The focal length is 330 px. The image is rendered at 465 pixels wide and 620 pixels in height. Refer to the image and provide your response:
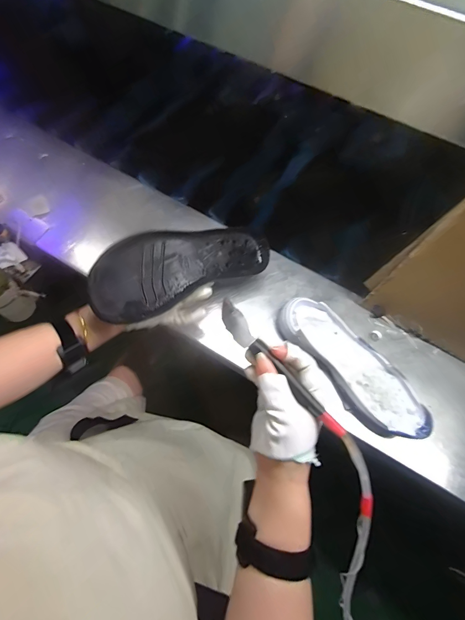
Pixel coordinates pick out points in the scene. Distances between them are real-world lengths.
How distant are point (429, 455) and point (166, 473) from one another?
405mm

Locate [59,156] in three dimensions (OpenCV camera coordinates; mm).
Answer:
(-396, -353, 695)

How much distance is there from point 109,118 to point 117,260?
2.002 ft

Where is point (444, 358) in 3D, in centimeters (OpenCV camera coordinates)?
(37.1, 8.1, 60.6)

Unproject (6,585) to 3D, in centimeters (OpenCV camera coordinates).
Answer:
(-12.2, 14.7, 18.3)

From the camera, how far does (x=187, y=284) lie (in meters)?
0.50

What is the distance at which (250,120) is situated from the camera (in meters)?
0.69

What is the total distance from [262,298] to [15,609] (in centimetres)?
50.1

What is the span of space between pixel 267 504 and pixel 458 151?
61.7 cm

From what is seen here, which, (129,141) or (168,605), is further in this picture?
(129,141)

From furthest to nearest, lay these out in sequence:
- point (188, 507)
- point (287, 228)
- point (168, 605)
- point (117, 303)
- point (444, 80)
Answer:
1. point (287, 228)
2. point (444, 80)
3. point (188, 507)
4. point (117, 303)
5. point (168, 605)

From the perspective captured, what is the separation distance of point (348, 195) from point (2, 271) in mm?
726

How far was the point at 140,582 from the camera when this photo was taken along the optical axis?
0.782ft

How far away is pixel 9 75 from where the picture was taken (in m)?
0.88

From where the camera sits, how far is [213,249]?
0.53 m

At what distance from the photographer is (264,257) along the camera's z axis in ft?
1.91

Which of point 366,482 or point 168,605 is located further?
point 366,482

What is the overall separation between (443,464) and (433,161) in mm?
506

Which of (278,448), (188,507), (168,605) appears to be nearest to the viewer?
(168,605)

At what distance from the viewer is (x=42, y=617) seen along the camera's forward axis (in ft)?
0.60

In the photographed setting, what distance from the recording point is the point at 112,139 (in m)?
0.78

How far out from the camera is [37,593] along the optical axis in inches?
7.40
